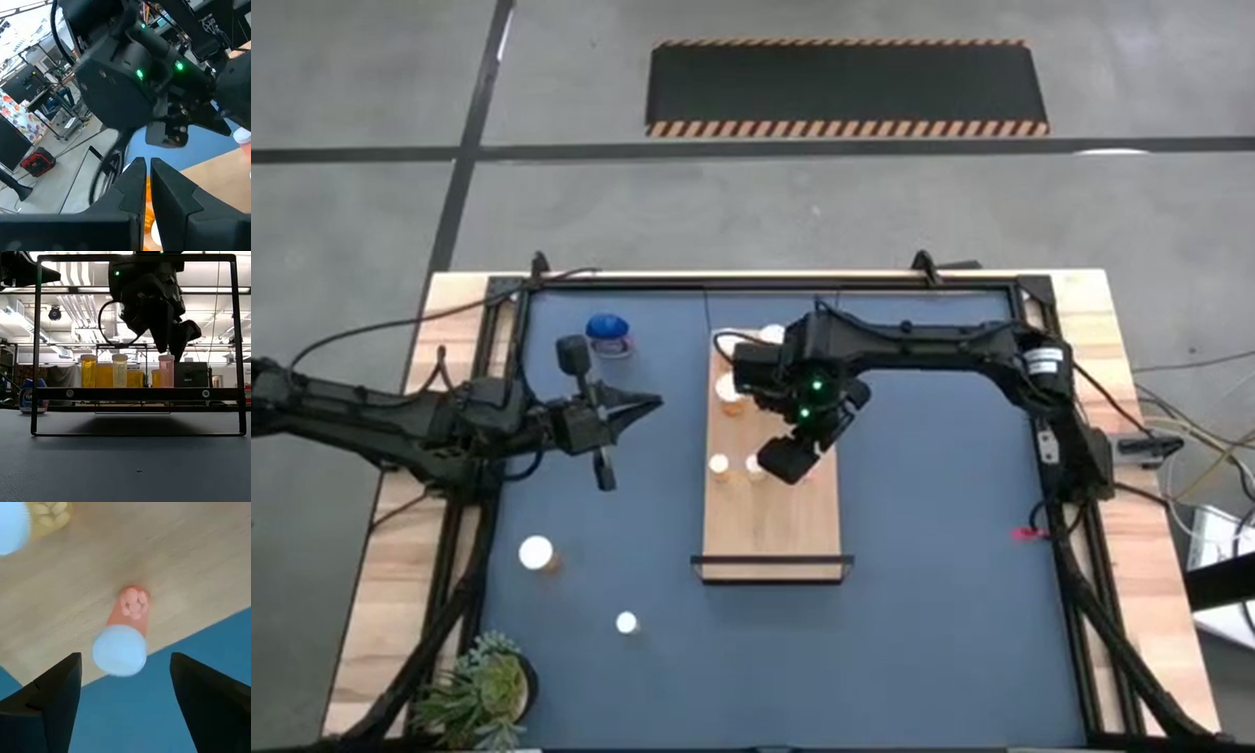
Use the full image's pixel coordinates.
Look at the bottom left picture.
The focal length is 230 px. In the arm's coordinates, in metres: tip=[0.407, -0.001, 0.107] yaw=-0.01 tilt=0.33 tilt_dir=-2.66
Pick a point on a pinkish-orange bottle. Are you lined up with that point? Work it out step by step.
Pinkish-orange bottle: at (124, 634)
Spot straight below the gripper: (132, 663)
Gap right in the image ≈ -0.005 m
Gap up in the image ≈ 0.014 m
Image right, in the arm's axes = (cos(yaw), sin(yaw)) = (cos(-0.01), sin(-0.01)) = (1.000, -0.010)
Image up, in the arm's axes = (-sin(yaw), cos(yaw)) = (0.010, 1.000)
Move = gap right × image right + gap up × image up = -0.005 × (1.000, -0.010) + 0.014 × (0.010, 1.000) = (-0.005, 0.014) m
Target = tip + move = (0.407, -0.001) + (-0.005, 0.014) = (0.402, 0.013) m
Distance to move = √((-0.005)² + 0.014²) = 0.015 m
Lined up (within 0.02 m)? 0.015 < 0.02, so yes
